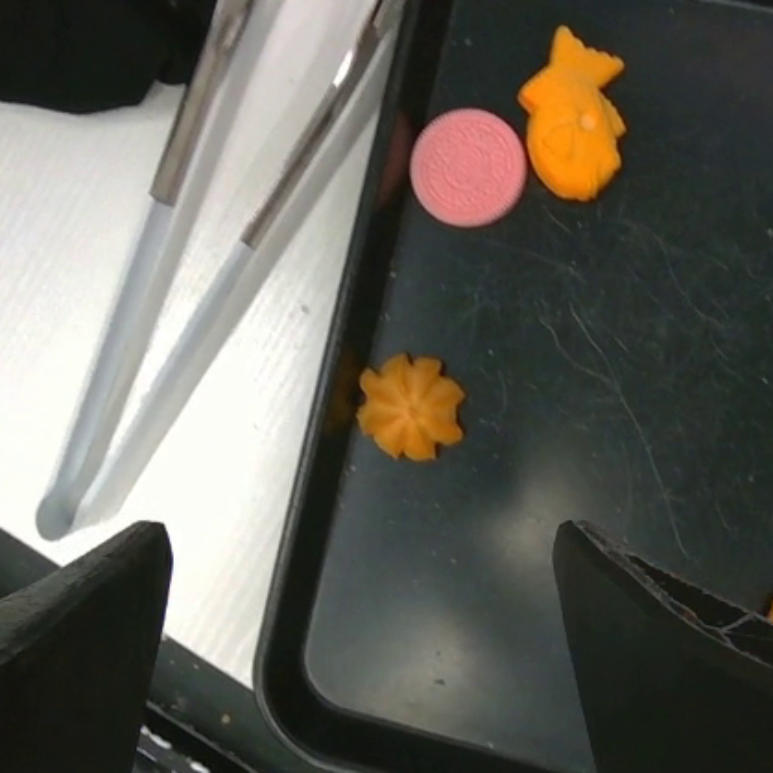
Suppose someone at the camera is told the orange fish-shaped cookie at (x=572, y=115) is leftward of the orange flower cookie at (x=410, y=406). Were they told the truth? no
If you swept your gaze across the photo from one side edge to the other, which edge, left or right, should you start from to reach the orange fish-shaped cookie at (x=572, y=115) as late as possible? left
